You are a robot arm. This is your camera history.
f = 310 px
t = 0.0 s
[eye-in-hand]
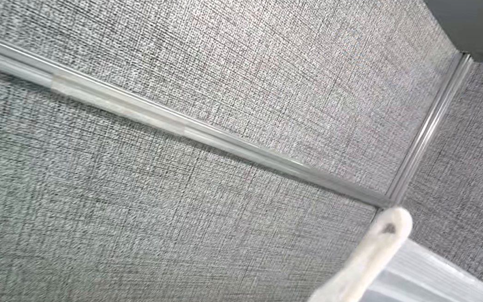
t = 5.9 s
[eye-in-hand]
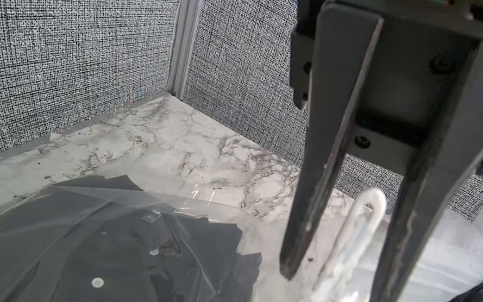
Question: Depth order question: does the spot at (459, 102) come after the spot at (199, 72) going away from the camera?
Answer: No

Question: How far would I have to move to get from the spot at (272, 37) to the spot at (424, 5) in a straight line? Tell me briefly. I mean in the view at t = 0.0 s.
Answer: About 434 millimetres.

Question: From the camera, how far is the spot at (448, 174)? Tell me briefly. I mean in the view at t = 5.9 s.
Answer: The depth is 88 millimetres.

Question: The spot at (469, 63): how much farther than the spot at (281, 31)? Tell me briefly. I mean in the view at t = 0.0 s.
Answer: It's 230 millimetres farther away.

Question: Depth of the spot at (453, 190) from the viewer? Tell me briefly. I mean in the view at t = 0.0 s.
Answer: About 775 millimetres.

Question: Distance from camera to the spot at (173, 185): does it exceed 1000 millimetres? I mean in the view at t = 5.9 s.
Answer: No

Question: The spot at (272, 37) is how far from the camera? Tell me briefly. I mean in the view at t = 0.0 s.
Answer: Around 591 millimetres.

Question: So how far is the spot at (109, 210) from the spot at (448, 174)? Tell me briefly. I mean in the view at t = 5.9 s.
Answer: I'd say 417 millimetres.

